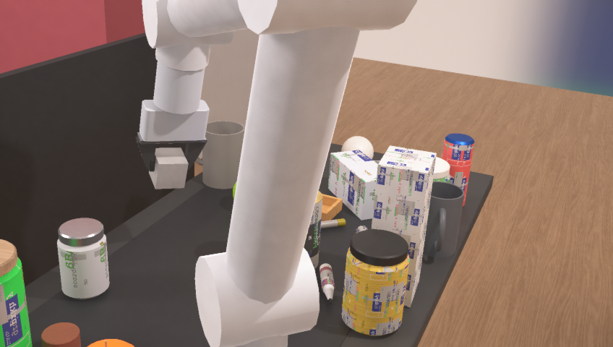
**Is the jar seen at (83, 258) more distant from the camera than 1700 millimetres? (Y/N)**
N

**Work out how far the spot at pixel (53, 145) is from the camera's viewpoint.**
1258 millimetres

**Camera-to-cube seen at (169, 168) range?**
1000 millimetres

